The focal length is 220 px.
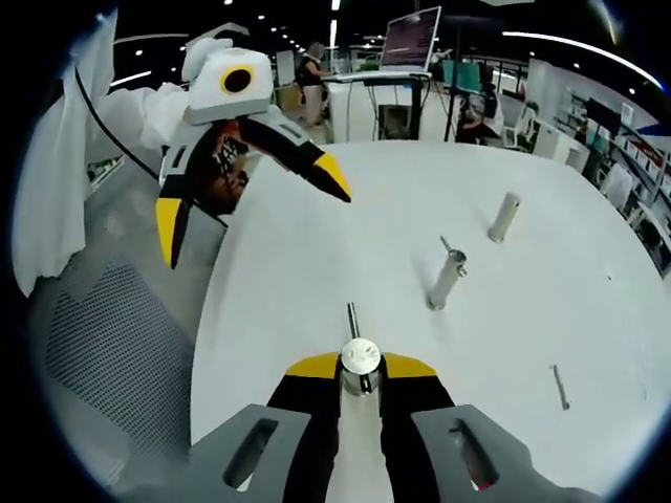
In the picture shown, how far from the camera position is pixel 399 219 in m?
0.269

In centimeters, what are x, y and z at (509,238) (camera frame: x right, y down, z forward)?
(21.3, -2.4, 24.0)

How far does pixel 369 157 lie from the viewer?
0.404 metres

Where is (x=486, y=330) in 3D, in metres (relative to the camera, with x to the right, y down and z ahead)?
(0.123, 0.066, 0.163)

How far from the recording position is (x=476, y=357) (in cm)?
14.8

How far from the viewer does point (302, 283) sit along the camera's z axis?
20.9 cm

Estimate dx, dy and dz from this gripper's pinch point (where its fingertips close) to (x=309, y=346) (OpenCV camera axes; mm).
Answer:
(-35, 10, 41)

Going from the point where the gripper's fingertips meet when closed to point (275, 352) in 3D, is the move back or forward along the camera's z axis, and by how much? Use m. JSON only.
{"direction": "forward", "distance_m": 0.036}

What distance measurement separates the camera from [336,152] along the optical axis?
431 mm

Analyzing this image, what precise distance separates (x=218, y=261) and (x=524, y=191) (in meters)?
0.537

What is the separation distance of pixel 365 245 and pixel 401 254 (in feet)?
0.129

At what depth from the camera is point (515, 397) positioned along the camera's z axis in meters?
0.116

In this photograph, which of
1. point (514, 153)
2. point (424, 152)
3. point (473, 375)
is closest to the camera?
point (473, 375)

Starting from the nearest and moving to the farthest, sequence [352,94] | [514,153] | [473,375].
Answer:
[473,375], [514,153], [352,94]

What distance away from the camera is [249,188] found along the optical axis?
34.9 centimetres

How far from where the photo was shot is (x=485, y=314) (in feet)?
0.570

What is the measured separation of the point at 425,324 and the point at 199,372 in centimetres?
20.3

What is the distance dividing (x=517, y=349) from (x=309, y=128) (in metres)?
3.847

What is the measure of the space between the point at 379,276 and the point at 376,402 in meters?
0.117

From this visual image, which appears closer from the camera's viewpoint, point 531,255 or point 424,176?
point 531,255

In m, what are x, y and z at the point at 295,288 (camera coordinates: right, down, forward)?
(-0.051, 0.031, 0.205)

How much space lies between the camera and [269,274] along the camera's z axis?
218mm

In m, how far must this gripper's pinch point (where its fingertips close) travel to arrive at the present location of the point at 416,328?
0.070

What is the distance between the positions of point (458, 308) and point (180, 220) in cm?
23.8

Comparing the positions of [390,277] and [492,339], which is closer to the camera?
[492,339]

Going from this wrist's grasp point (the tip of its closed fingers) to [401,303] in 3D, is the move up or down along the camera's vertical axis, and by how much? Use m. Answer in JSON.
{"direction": "up", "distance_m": 0.020}

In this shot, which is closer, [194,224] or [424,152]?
[194,224]
